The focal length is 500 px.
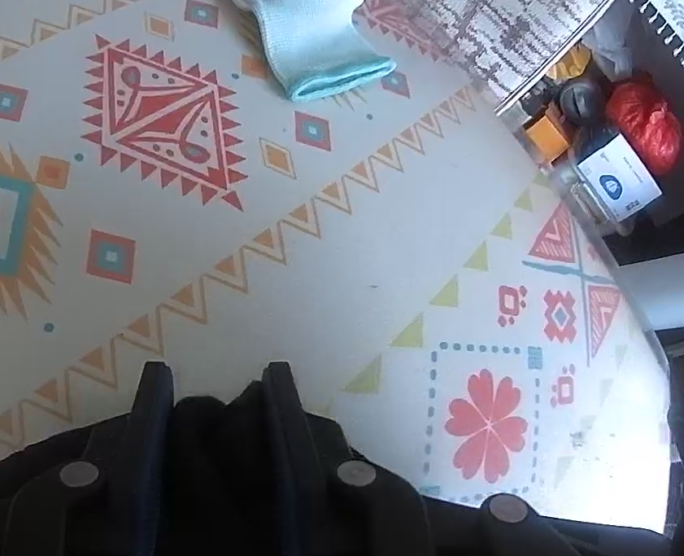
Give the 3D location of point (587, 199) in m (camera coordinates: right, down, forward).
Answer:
(0.723, -0.208, 1.314)

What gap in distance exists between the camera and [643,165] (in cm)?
114.4

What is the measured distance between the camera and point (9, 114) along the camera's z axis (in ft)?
0.576

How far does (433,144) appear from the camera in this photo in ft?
0.901

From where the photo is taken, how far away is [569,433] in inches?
10.29

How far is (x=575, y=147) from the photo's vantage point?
4.240 ft

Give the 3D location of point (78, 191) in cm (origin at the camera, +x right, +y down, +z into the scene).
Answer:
(-10.6, -3.5, 18.1)

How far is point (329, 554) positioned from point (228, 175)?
0.176m

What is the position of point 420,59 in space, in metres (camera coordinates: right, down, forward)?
(0.056, -0.136, 0.297)

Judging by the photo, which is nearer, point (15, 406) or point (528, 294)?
point (15, 406)

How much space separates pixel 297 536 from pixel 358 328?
14.9 centimetres

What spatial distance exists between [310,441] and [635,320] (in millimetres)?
318

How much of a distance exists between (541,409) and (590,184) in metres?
1.229

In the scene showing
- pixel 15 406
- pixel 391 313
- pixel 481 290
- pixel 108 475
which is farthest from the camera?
pixel 481 290

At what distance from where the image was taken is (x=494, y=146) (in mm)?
300

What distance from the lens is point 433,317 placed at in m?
0.239

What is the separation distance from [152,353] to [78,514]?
120 mm

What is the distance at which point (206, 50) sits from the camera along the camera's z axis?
0.754 ft

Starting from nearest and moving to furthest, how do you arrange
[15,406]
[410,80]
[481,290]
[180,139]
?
1. [15,406]
2. [180,139]
3. [481,290]
4. [410,80]

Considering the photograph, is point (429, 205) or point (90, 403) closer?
point (90, 403)

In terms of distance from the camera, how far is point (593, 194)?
1.289 meters

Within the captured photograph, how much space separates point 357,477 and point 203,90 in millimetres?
198
